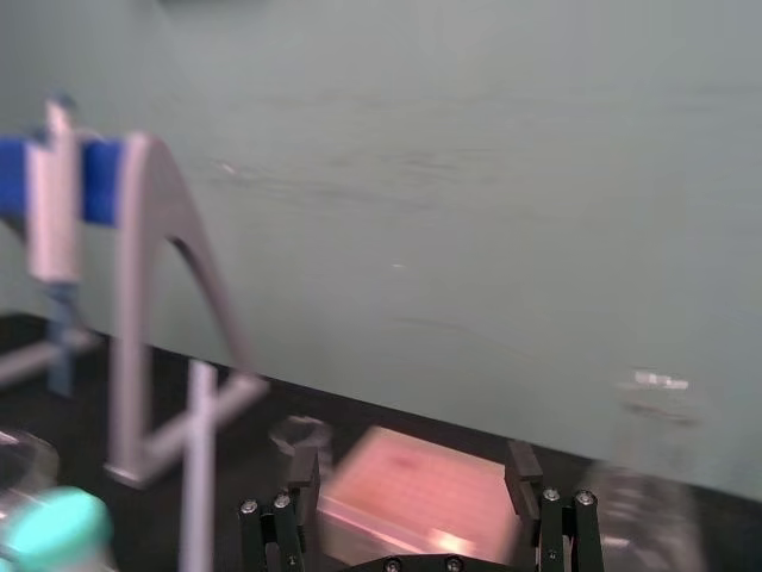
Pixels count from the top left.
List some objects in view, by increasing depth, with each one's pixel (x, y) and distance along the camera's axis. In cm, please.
clear glass container: [647, 517]; 25.1 cm
clear glass container: [29, 466]; 26.5 cm
pink pipette tip box: [394, 492]; 31.1 cm
pipette stand: [133, 185]; 34.7 cm
white plastic stick: [54, 163]; 35.8 cm
clear glass container: [293, 433]; 38.8 cm

